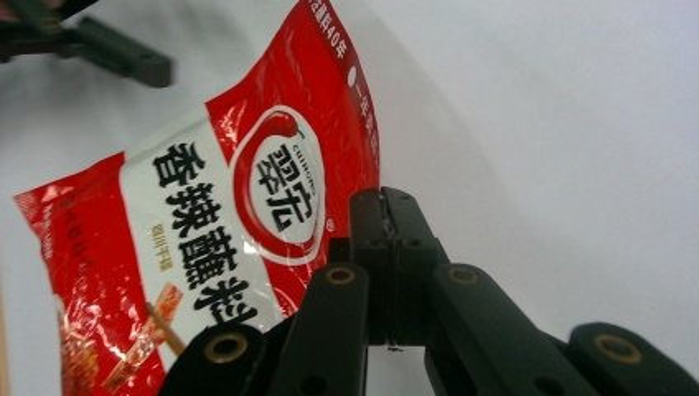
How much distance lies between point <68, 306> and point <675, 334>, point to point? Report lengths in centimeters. 26.5 cm
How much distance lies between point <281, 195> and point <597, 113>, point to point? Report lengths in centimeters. 15.5 cm
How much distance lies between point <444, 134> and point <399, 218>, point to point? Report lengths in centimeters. 9.7 cm
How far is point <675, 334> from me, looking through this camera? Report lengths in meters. 0.133 m
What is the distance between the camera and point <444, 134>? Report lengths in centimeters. 17.9 cm
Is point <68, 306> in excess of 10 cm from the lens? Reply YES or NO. YES
